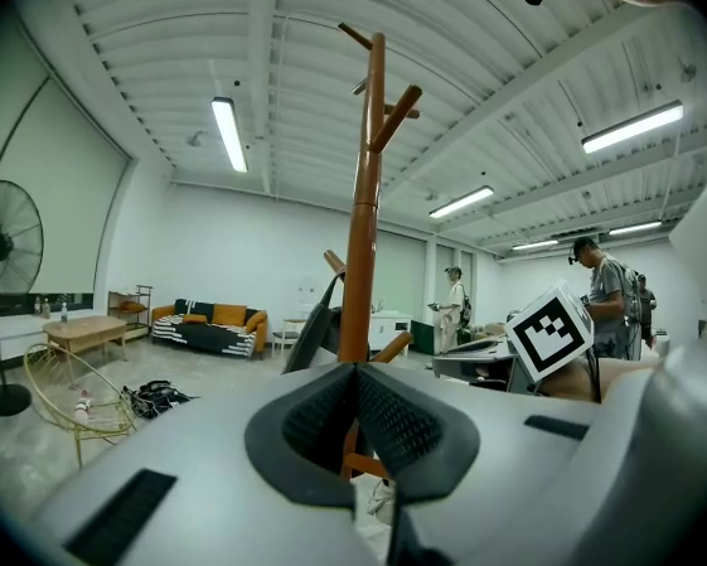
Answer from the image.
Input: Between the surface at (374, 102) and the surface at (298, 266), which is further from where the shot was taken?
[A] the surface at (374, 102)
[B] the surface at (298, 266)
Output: B
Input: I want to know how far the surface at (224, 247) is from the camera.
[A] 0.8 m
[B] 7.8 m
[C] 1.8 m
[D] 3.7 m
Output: D
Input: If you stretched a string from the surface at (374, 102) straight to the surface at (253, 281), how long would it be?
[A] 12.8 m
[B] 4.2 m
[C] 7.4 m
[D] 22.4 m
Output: B
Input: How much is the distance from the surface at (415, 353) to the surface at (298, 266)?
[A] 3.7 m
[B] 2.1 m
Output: A
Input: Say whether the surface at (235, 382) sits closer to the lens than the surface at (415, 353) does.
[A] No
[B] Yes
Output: B
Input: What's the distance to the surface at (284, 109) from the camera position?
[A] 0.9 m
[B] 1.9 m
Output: B
